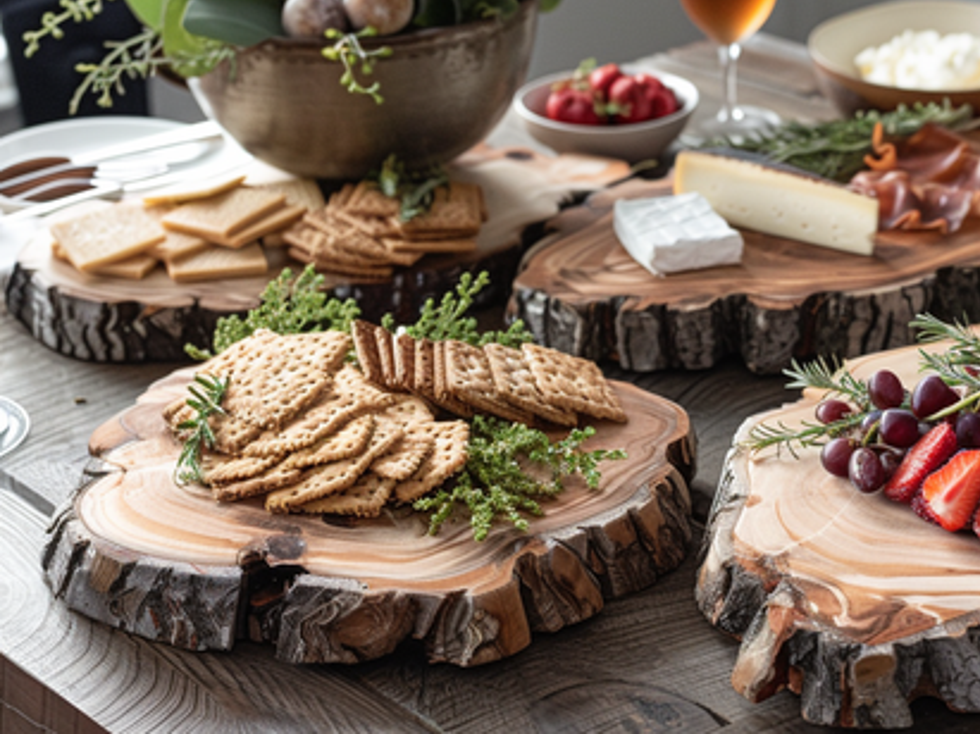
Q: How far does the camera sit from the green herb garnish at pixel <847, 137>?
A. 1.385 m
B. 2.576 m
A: A
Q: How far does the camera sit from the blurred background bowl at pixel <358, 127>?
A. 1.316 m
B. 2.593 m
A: A
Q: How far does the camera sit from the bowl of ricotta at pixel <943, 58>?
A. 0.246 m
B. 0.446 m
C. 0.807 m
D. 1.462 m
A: D
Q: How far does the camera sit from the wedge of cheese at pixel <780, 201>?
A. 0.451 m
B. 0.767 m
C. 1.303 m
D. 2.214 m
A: C
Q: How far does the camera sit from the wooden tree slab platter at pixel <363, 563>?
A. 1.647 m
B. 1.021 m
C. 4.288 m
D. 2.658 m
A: B
